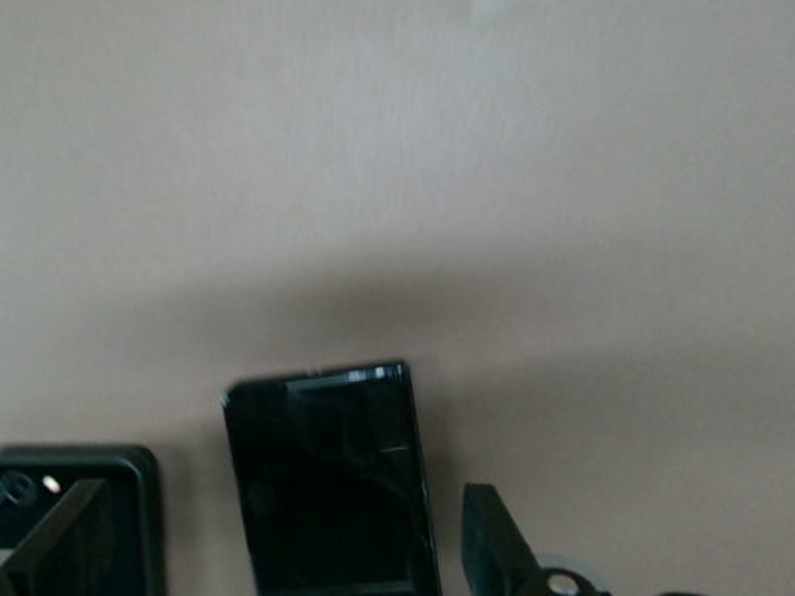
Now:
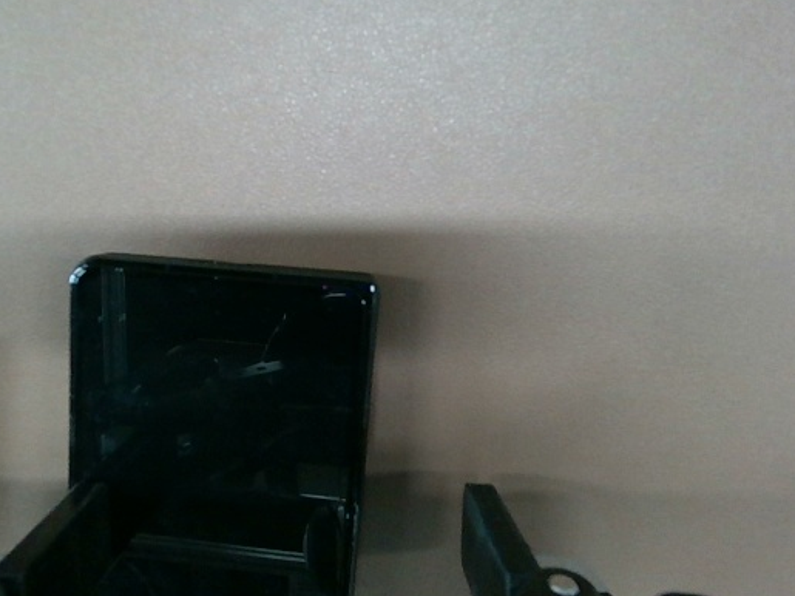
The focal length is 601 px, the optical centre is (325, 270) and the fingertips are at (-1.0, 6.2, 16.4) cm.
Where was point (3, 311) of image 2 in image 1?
[179, 428]
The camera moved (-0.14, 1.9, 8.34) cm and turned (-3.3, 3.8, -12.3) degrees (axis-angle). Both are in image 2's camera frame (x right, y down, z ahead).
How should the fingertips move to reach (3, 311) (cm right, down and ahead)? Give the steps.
In image 1: (179, 428)
Lens distortion: small
Corrected for the turn = (179, 428) rotated by (3.3, -3.8, 12.3) degrees = (111, 355)
Disparity in x = 111 - 3 = 108 px
Pixels from centre = 111 - 325 = -214 px
Depth = (focal length × move right - pixels from centre × move ahead) / disparity = (601 × (-0.14) - (-214) × 8.34) / 108 = (-84.14 - (-1784.76)) / 108 = 1700.62 / 108 = 15.7 cm
Right of the camera = (x - centre x) × depth / focal length = (3 - 325) × 15.7 / 601 = -8.4 cm
Down from the camera = (y - centre y) × depth / focal length = (311 - 270) × 15.7 / 601 = 1.1 cm
Offset = (right, down, depth) - fingertips = (-8.4, 1.1, 15.7) - (-1.0, 6.2, 16.4) = (-7.4, -5.1, -0.7) cm
Would the fingertips close on that exact spot? no
